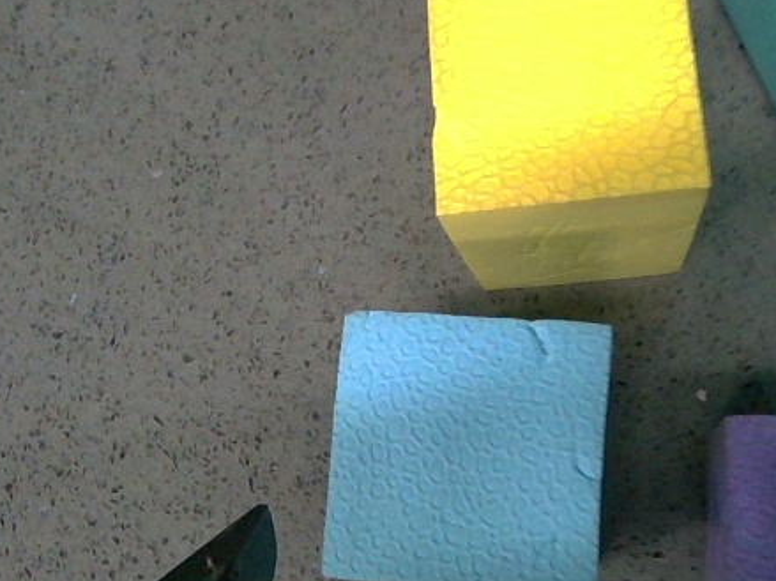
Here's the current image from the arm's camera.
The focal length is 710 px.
gap between jaw tips and the speckled blue block @ 471,419?
Options: 4.7cm | 10.3cm
=> 4.7cm
